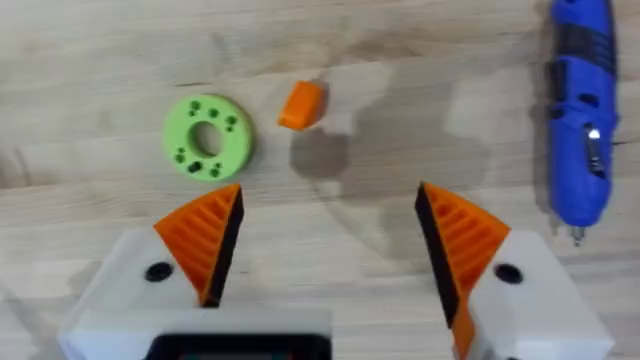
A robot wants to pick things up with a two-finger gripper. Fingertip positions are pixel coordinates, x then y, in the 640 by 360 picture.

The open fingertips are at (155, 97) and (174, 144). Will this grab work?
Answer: No

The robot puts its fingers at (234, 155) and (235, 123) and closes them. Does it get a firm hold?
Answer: No

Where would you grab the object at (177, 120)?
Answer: [[197, 85], [212, 134]]

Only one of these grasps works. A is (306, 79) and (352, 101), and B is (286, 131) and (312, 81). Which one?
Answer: B

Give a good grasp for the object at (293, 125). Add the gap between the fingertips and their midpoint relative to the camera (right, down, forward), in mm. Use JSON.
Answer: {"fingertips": [[278, 96], [326, 113]], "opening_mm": 44, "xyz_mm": [-19, -60, 315]}

